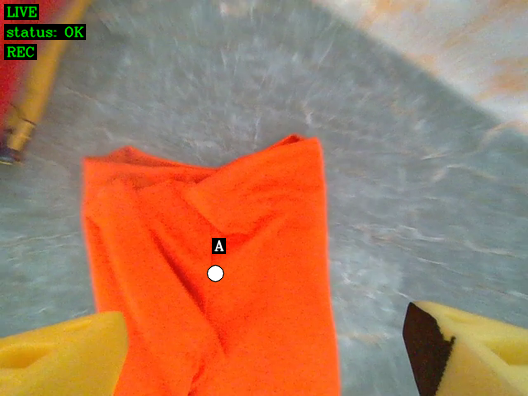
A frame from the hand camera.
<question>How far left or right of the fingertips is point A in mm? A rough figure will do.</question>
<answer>37 left</answer>
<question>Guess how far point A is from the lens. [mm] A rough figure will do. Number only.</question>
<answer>241</answer>
